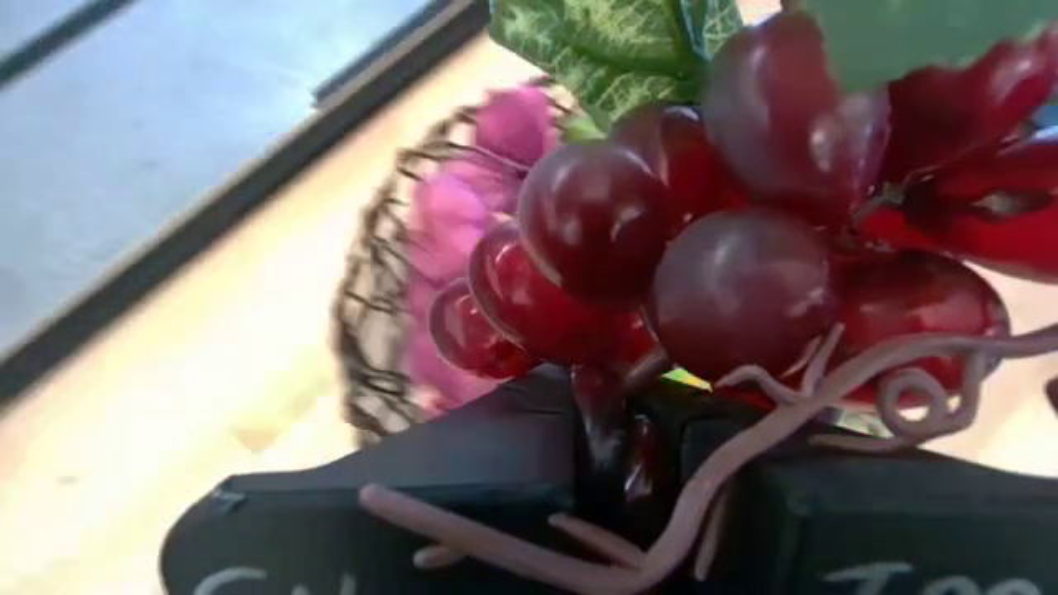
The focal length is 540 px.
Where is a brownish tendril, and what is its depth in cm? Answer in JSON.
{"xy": [486, 544], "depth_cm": 3.9}
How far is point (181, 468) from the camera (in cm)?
35.8
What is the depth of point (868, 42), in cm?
6.3
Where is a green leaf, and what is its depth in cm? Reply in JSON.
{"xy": [890, 35], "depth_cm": 6.2}
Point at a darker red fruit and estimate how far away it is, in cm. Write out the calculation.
Pixel: (799, 134)
Edges: (722, 48), (866, 196)
Size in the image = √((866 - 722)² + (196 - 48)²) = 206 px
Actual size ≈ 2.8 cm
Depth = focal length × actual size / size in the image = 540 × 2.8 / 206 = 7.3 cm
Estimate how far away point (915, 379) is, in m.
0.06
